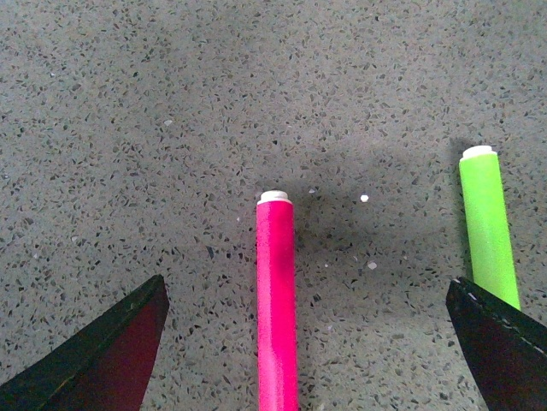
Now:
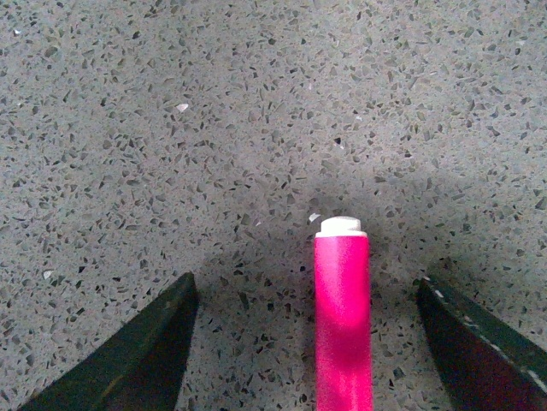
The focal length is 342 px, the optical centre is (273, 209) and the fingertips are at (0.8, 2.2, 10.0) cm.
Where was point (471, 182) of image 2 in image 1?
[367, 168]
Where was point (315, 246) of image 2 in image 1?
[257, 211]
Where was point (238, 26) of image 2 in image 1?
[207, 66]
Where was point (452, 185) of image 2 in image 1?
[354, 170]
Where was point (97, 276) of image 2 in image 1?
[108, 238]
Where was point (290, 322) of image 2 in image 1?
[242, 265]
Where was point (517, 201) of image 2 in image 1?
[399, 180]
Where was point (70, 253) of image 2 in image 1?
[91, 222]
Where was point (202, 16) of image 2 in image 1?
[182, 60]
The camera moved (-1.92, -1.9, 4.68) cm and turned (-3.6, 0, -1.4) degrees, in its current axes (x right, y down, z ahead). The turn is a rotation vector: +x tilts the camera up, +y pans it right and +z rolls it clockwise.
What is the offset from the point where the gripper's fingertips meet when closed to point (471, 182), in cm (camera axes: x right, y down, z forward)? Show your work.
In image 1: (367, 168)
Lens distortion: small
With the camera's turn undone = (367, 168) rotated by (3.6, 0, 1.4) degrees = (369, 148)
Shift in x = 369 - 471 = -102 px
Pixels from centre = 369 - 273 = 96 px
Depth = (focal length × move right - pixels from centre × move ahead) / shift = (342 × (-1.92) - 96 × 4.68) / (-102) = (-656.64 - 449.28) / (-102) = -1105.92 / (-102) = 10.8 cm
Right of the camera = (x - centre x) × depth / focal length = (471 - 273) × 10.8 / 342 = 6.3 cm
Down from the camera = (y - centre y) × depth / focal length = (182 - 209) × 10.8 / 342 = -0.9 cm
From the fingertips = (right, down, depth) - fingertips = (6.3, -0.9, 10.8) - (0.8, 2.2, 10.0) = (5.5, -3.1, 0.8) cm
Between the fingers? no
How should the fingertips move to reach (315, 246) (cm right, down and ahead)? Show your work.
In image 1: (257, 211)
Lens distortion: small
With the camera's turn undone = (257, 211) rotated by (3.6, 0, 1.4) degrees = (257, 189)
Shift in x = 257 - 315 = -58 px
Pixels from centre = 257 - 273 = -16 px
Depth = (focal length × move right - pixels from centre × move ahead) / shift = (342 × (-1.92) - (-16) × 4.68) / (-58) = (-656.64 - (-74.88)) / (-58) = -581.76 / (-58) = 10.0 cm
Right of the camera = (x - centre x) × depth / focal length = (315 - 273) × 10.0 / 342 = 1.2 cm
Down from the camera = (y - centre y) × depth / focal length = (246 - 209) × 10.0 / 342 = 1.1 cm
From the fingertips = (right, down, depth) - fingertips = (1.2, 1.1, 10.0) - (0.8, 2.2, 10.0) = (0.4, -1.1, 0.0) cm
Between the fingers? maybe
